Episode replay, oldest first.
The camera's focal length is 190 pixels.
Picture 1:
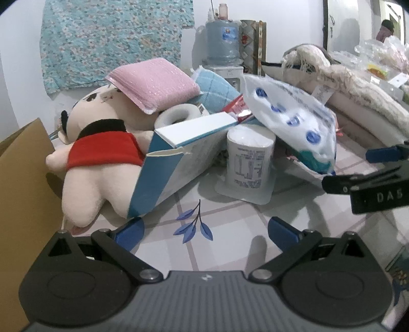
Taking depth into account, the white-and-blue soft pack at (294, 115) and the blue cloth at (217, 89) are 128 mm apart.
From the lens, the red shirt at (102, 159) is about 158 mm away.
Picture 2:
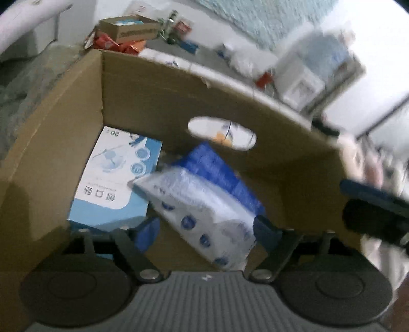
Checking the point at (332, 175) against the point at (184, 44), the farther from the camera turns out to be the point at (184, 44).
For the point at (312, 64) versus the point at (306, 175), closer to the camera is the point at (306, 175).
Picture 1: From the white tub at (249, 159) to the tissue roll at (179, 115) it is 86 mm.
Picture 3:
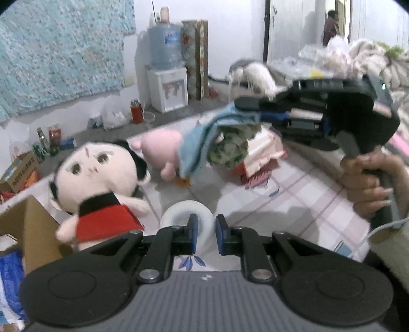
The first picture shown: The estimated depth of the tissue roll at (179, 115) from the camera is 194 mm.
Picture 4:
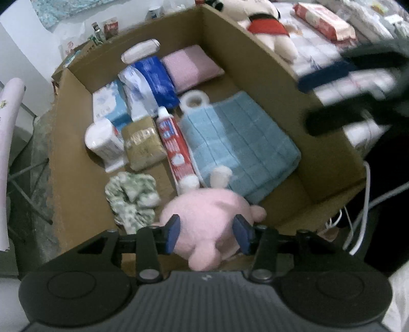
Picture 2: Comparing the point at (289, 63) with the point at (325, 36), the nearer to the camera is the point at (325, 36).
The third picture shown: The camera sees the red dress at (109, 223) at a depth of 211 mm.
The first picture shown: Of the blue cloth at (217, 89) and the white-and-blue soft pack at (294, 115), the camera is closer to the white-and-blue soft pack.
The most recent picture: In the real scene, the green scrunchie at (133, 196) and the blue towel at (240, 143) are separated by 147 mm, point to point.
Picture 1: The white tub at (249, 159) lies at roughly 162 mm from the camera.
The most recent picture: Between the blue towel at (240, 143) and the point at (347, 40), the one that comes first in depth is the blue towel at (240, 143).
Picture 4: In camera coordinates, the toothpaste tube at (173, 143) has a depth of 252 mm.
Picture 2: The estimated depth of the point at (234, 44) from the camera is 1334 mm.
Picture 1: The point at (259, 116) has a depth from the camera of 172 mm.
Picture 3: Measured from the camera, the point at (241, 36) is 1662 mm away.
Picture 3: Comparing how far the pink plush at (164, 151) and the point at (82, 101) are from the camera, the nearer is the pink plush at (164, 151).
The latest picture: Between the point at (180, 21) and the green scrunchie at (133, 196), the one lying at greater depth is the point at (180, 21).
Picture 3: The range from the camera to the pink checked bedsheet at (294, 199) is 313 mm.
